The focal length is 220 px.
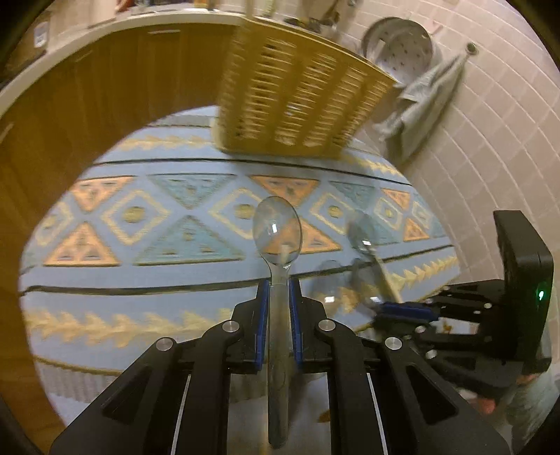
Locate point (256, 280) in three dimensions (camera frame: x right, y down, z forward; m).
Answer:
(-0.019, 0.039, 0.170)

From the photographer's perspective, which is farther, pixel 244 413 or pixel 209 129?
pixel 209 129

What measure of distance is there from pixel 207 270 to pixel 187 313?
0.04 meters

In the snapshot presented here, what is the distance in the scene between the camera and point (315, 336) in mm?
76

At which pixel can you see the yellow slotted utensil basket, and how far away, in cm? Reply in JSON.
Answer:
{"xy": [298, 102], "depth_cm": 18.9}

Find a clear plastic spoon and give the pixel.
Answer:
[277, 230]

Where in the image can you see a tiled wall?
[490, 139]

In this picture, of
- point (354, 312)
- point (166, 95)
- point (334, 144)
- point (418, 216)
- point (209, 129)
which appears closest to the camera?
point (354, 312)

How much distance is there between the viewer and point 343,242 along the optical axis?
223mm

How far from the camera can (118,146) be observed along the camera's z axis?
178 mm

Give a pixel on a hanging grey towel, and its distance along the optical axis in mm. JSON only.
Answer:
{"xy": [420, 102], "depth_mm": 373}

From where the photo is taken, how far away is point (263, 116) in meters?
0.20

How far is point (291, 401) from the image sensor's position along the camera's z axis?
0.13 meters

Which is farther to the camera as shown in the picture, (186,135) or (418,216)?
(418,216)

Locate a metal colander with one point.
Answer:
[399,42]

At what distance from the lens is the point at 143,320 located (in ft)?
0.40

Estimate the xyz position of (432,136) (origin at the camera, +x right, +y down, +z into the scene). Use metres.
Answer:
(0.420, -0.263, 0.441)

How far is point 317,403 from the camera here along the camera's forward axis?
0.13 m

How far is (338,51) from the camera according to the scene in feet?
0.45

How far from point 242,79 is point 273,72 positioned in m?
0.03

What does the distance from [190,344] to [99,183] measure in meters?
0.19

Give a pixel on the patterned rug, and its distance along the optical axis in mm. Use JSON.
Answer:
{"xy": [139, 300], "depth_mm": 128}

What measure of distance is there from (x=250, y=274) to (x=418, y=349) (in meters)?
0.15
